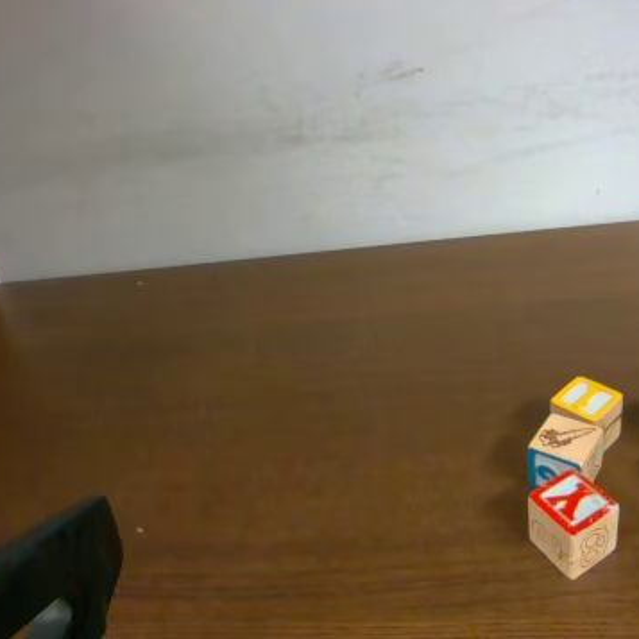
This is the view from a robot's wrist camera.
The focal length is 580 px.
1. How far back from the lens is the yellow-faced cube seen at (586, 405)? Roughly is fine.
Maybe 32 cm.
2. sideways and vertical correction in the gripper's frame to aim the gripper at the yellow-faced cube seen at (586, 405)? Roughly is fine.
It's 10 cm to the right and 11 cm down.
